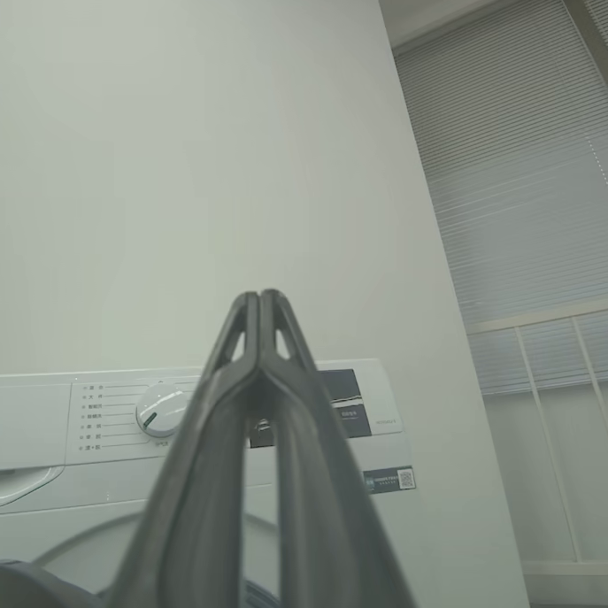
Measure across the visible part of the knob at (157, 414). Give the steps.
True size: about 5.6 cm
Opposite edges: (148, 433), (172, 385)
Size in the image = sqrt((172 - 148)^2 + (433 - 385)^2) = 54 px
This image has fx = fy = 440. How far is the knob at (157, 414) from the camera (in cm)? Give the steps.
Distance = focal length * true size / size in the image = 440 * 5.6 / 54 = 45.6 cm
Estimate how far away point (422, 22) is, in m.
2.100
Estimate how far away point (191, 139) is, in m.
1.251
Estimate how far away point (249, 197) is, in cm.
125.6
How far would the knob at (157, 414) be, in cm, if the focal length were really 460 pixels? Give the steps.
Distance = focal length * true size / size in the image = 460 * 5.6 / 54 = 47.7 cm
